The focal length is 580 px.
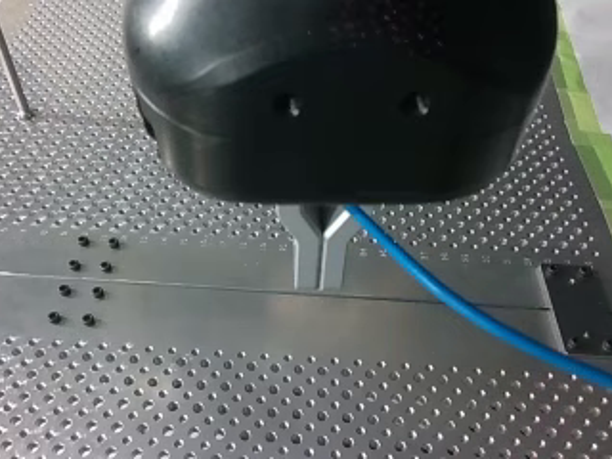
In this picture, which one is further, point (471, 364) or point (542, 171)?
point (542, 171)

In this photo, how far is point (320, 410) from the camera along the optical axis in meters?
0.46

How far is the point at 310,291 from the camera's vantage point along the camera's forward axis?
542 mm

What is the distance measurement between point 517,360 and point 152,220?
370 mm

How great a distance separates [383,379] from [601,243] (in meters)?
0.28

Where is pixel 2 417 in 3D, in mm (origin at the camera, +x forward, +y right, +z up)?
(442, -237, -148)

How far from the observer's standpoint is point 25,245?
0.56 metres

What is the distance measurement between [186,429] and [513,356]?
283 millimetres

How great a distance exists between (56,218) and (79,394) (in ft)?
0.67

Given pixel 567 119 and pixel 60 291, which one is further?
pixel 567 119

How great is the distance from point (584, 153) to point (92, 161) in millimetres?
565

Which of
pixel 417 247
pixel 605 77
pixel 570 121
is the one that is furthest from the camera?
pixel 605 77

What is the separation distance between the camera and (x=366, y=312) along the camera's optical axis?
1.741ft

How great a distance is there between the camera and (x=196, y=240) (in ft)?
1.89

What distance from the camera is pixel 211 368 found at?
0.48m

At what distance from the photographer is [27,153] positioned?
0.65 meters

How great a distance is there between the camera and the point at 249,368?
48.9cm

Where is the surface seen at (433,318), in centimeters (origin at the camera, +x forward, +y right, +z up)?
(53.1, 11.5, -8.1)

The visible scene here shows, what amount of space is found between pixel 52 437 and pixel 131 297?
137mm

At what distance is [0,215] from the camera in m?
0.58

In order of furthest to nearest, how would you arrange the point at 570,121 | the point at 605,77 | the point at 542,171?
the point at 605,77 > the point at 570,121 > the point at 542,171

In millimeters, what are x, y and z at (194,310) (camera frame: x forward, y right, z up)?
(520, -101, -74)

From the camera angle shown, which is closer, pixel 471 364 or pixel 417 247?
pixel 471 364
